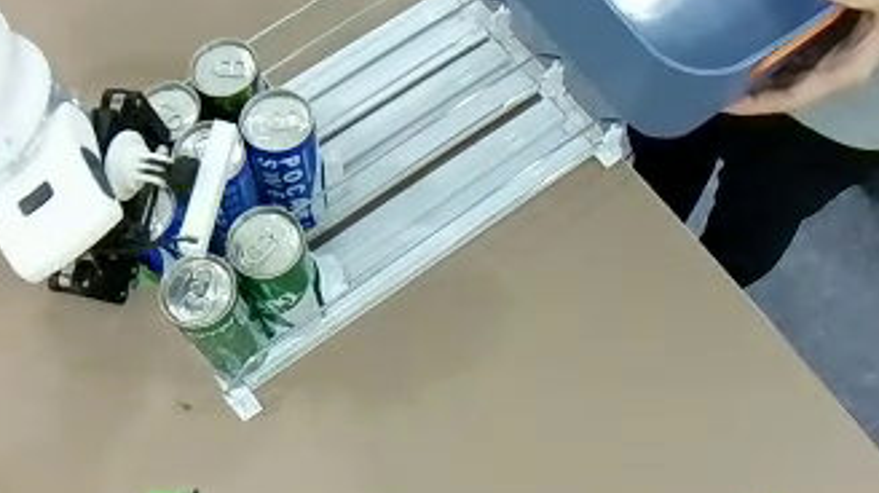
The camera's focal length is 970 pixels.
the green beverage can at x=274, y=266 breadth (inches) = 1.9
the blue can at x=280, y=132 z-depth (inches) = 25.8
